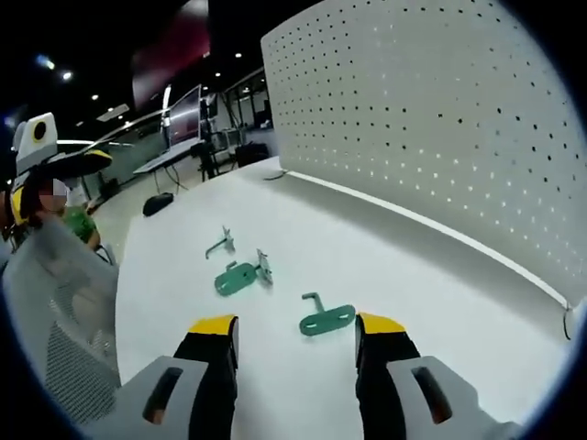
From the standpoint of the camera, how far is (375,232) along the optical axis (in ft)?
0.78

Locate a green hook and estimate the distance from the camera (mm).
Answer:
[326, 319], 134 mm

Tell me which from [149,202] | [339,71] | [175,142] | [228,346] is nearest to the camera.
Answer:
[228,346]

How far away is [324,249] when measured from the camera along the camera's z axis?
0.22 metres

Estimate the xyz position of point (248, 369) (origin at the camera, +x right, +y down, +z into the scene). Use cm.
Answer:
(-3.7, 11.0, 11.4)

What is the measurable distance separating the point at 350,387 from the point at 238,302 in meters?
0.13

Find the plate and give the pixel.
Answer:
[431,128]

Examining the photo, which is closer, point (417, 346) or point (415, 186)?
point (417, 346)

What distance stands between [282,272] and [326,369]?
0.11 meters

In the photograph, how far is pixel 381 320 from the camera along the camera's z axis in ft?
0.28

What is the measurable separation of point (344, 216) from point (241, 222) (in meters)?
0.16

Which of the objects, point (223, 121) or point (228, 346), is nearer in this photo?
point (228, 346)

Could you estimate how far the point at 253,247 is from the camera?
24.2 cm

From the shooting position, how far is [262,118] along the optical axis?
2551mm

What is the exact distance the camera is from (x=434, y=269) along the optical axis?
0.17 m

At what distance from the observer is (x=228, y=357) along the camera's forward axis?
0.200 feet

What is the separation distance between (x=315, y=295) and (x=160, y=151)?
541.1cm

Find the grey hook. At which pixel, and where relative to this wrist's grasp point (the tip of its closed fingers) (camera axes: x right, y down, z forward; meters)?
(226, 240), offset (-0.106, -0.036, 0.120)

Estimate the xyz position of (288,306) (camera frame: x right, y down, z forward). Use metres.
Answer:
(-0.007, 0.073, 0.165)

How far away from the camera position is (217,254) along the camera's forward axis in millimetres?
240
